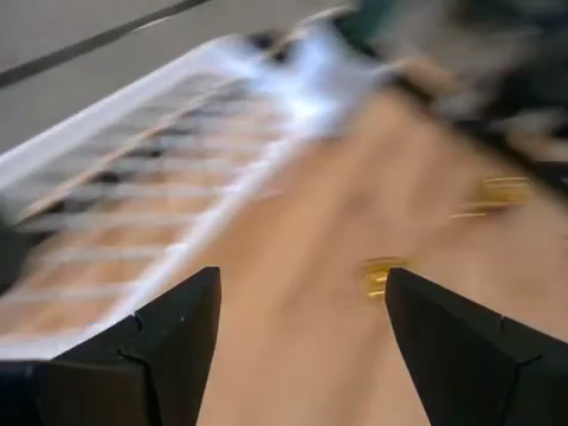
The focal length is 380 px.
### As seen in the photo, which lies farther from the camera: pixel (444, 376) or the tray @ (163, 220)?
tray @ (163, 220)

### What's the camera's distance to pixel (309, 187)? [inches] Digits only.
21.8

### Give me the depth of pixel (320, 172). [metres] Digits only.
0.581

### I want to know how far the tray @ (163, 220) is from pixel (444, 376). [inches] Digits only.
15.8

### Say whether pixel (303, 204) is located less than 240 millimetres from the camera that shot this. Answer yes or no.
No.

